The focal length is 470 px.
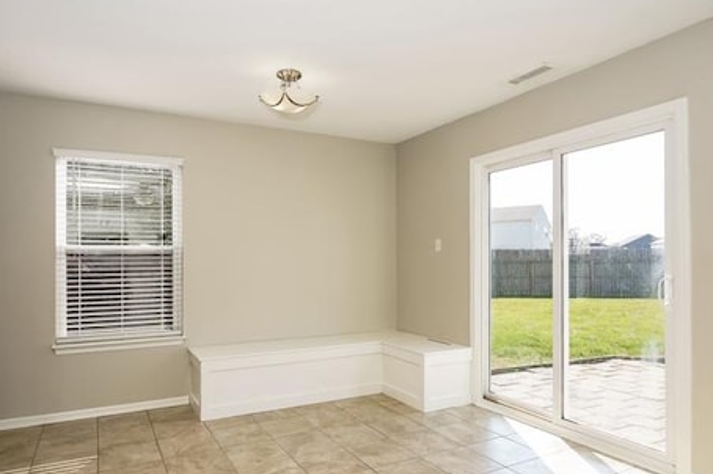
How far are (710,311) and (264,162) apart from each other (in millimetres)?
3549

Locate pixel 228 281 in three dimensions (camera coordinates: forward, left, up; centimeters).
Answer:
(427, 117, -42)

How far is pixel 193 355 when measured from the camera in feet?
12.6

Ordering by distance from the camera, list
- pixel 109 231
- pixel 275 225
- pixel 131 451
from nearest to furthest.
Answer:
pixel 131 451
pixel 109 231
pixel 275 225

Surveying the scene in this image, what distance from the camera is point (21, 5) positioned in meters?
2.41

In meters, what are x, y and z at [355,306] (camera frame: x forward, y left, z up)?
(4.93, 0.02, -0.74)

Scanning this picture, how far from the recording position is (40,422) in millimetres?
3479

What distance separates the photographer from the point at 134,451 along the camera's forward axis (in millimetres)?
3015

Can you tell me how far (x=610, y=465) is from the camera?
2875 millimetres

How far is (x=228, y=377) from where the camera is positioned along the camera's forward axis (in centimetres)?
374

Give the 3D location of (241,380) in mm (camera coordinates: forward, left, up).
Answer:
(3789, 952, -1184)

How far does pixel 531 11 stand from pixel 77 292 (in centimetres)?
371

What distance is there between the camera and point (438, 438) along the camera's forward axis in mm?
3303

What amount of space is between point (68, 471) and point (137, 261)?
1714mm

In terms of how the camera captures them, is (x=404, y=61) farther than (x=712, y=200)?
Yes

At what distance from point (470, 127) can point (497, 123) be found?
1.05ft

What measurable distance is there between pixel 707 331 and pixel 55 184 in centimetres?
446

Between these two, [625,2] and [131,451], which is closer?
[625,2]

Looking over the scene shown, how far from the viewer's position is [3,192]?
3.48 meters

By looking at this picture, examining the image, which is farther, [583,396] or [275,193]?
[275,193]

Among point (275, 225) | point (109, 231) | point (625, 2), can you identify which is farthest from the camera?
point (275, 225)

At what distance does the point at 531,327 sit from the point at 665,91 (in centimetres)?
183

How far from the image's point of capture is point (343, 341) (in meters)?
4.43
